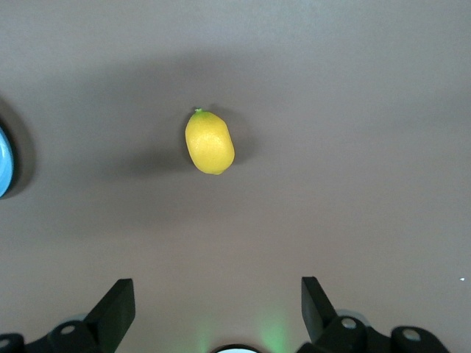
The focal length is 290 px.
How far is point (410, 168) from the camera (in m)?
0.444
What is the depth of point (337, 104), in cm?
39.6
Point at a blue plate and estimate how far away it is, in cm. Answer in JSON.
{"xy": [5, 148], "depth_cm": 39.5}
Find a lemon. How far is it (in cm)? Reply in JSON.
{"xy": [210, 145], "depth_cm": 36.3}
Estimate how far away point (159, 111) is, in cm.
39.7
